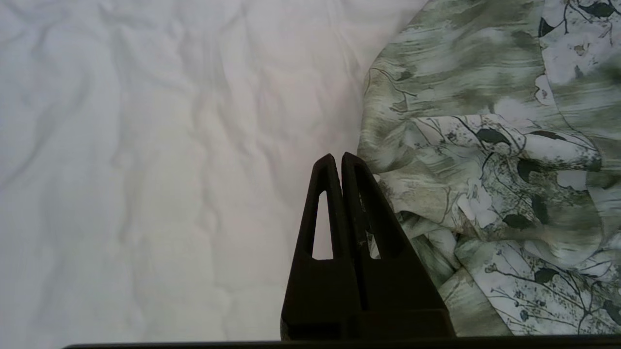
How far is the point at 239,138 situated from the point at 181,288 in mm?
138

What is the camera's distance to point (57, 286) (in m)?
0.240

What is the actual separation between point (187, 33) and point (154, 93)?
0.073m

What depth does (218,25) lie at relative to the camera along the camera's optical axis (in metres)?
0.322

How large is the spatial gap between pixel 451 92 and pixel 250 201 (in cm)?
20.8

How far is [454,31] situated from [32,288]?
0.428 metres

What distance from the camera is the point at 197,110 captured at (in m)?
0.295

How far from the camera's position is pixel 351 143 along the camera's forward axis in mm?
309

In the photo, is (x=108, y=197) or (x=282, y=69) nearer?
(x=108, y=197)

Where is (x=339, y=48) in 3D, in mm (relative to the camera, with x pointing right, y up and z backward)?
(32, 141, -336)

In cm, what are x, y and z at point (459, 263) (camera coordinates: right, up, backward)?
(12.2, -6.9, -25.4)

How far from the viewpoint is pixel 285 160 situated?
11.62 inches

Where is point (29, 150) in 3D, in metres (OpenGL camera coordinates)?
(-0.235, 0.024, -0.262)

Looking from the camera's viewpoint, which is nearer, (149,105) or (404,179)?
(404,179)

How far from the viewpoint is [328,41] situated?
33.7cm

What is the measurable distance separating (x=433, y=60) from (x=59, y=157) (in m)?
0.347

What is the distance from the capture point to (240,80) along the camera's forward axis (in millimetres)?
309

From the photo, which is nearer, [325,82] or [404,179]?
[404,179]

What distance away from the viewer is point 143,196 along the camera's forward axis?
0.267 m

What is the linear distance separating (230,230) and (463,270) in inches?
7.67

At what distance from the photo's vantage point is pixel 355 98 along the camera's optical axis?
32.3cm
